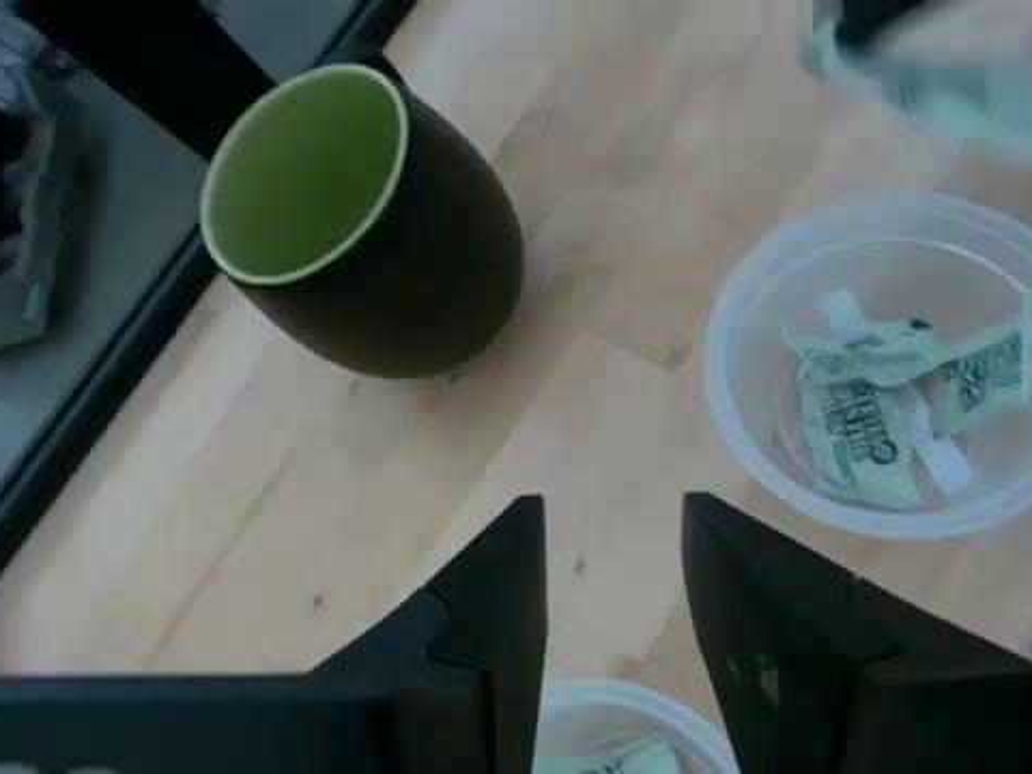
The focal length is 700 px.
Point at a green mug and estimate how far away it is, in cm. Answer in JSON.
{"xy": [362, 237], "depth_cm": 21.5}
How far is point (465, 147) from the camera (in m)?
0.25
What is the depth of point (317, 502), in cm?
31.2
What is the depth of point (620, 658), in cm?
24.7
